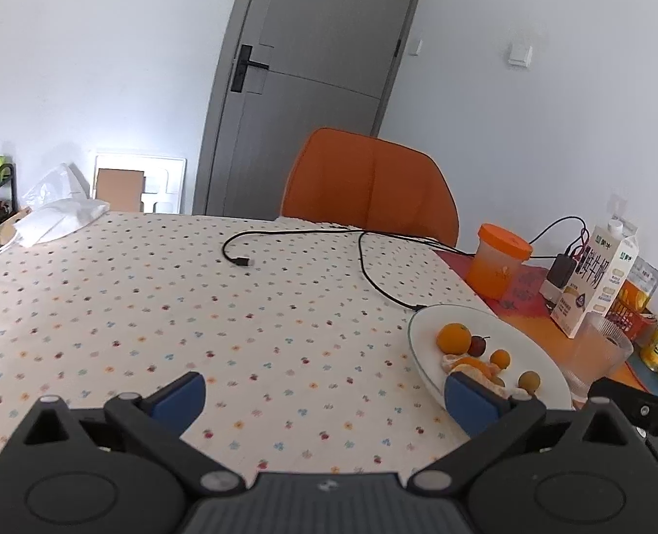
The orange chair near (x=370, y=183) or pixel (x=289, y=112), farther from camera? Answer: pixel (x=289, y=112)
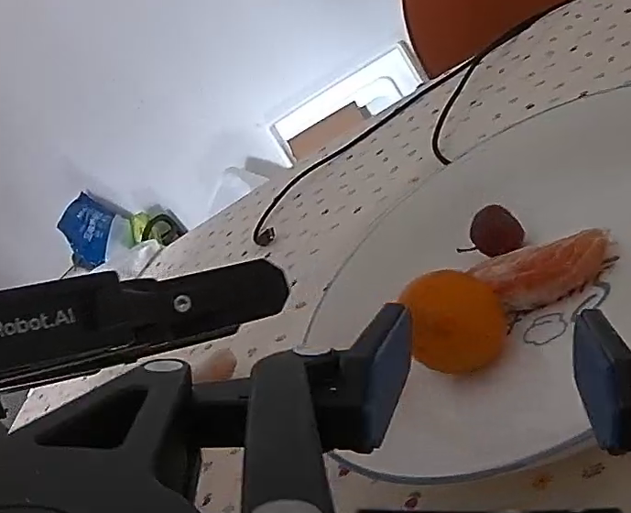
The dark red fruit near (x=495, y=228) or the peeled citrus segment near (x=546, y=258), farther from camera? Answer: dark red fruit
